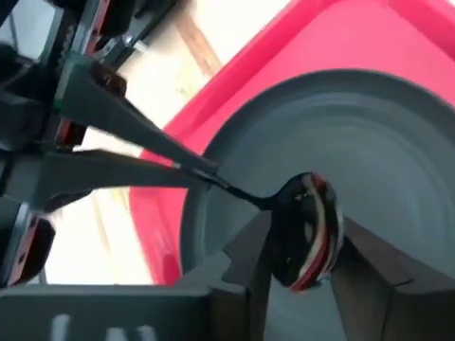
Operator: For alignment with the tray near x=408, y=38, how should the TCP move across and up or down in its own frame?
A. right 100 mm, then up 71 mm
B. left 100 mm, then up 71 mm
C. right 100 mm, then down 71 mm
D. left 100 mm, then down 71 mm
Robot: A
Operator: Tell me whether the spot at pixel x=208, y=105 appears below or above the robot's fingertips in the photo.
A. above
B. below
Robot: A
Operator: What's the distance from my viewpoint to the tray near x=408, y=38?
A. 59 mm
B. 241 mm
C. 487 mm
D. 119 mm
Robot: B
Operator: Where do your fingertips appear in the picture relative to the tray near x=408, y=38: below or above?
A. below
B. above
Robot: A
